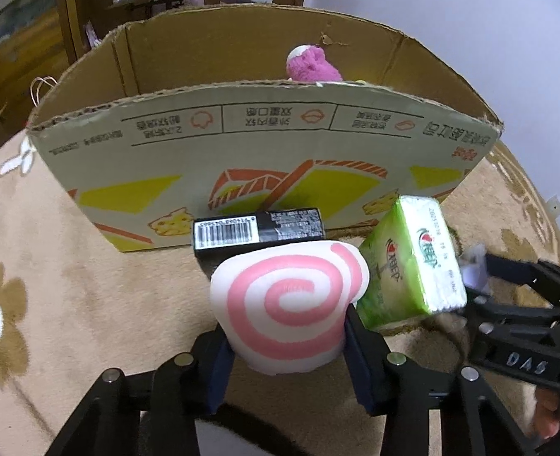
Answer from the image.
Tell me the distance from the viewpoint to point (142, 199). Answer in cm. Point (142, 199) is at a depth of 10.7 cm.
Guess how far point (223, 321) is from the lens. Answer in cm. From the viewpoint of this photo, point (223, 321) is 9.2 cm away.
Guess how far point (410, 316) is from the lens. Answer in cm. Point (410, 316) lies at roughly 9.4 cm from the camera.
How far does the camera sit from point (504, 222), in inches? In camera coordinates, point (504, 222) has a depth of 8.2 in.
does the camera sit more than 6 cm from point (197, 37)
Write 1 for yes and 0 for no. 1
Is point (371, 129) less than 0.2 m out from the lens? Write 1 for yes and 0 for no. 1
